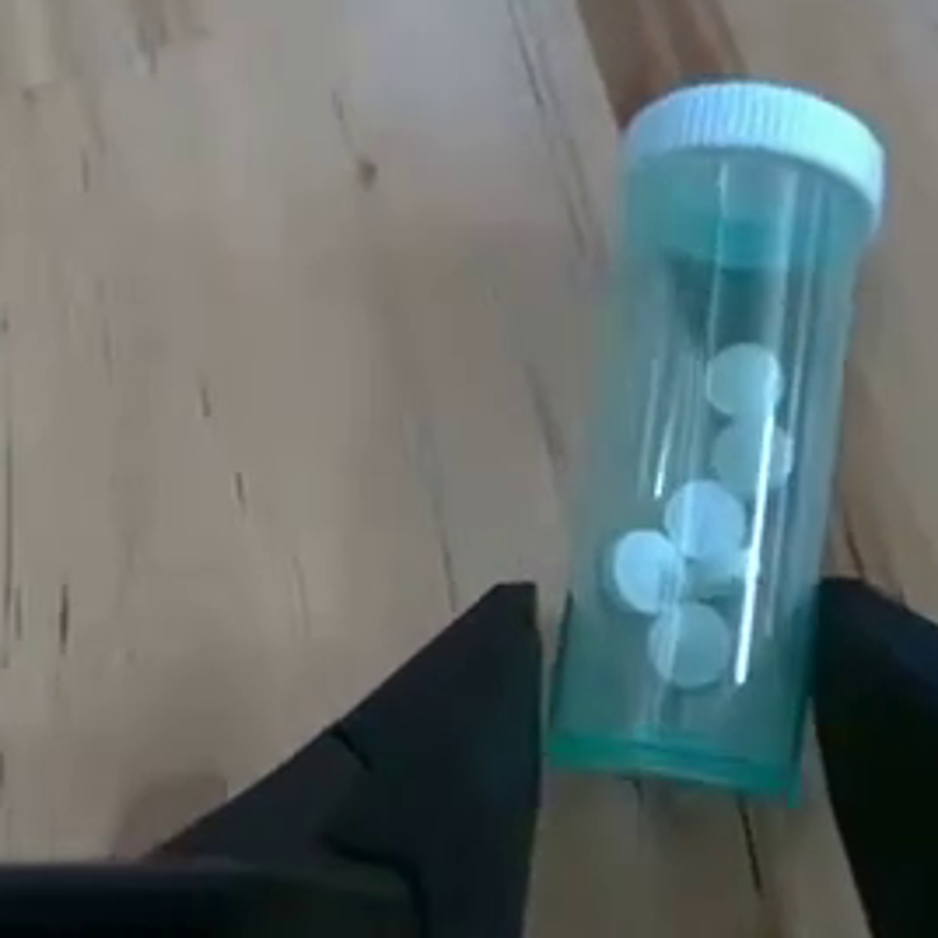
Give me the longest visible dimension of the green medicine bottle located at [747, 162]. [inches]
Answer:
2.4in
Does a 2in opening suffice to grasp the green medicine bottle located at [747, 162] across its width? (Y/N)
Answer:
Y
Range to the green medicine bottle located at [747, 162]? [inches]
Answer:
4.0in
